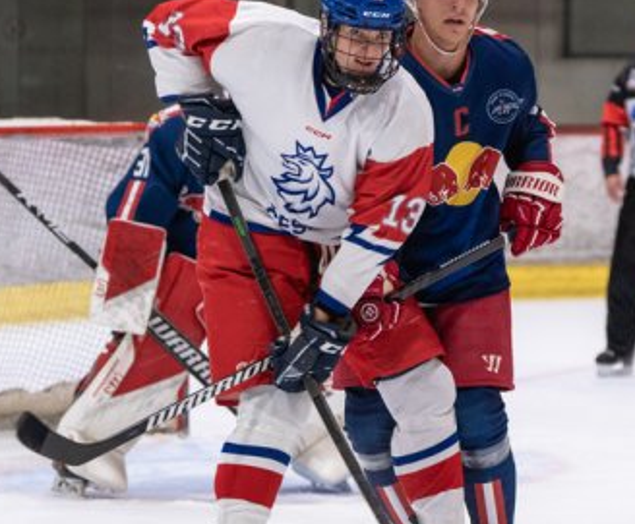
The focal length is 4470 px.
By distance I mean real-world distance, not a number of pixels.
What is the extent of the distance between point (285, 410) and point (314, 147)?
391mm

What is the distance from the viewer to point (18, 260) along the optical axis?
36.3 feet

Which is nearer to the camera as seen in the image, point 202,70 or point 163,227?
point 202,70

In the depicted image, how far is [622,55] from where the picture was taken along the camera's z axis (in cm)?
1878

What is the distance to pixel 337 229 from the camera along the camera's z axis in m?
6.48

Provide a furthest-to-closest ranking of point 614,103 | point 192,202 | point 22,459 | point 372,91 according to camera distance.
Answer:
point 614,103, point 22,459, point 192,202, point 372,91

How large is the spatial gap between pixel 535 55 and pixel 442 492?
11915mm

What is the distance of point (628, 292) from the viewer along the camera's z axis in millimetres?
13098

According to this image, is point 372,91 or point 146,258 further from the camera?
point 146,258

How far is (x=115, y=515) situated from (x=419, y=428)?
7.15ft

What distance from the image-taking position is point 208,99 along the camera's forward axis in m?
6.35

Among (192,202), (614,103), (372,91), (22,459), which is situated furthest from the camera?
(614,103)

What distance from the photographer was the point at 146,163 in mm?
9196

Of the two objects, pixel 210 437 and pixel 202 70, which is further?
pixel 210 437

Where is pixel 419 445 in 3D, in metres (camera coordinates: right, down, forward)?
(0.15, 0.27, 6.58)

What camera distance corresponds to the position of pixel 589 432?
10.9m

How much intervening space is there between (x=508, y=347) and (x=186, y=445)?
146 inches

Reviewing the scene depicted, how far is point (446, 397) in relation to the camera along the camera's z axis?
21.5ft

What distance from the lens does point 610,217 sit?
1763cm

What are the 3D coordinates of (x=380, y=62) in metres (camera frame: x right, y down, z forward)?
(0.09, -0.27, 6.09)

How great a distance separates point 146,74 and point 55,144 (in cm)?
628

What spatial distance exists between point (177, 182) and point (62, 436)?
1.87 feet

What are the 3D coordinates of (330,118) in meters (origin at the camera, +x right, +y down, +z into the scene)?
(0.02, -0.20, 6.21)
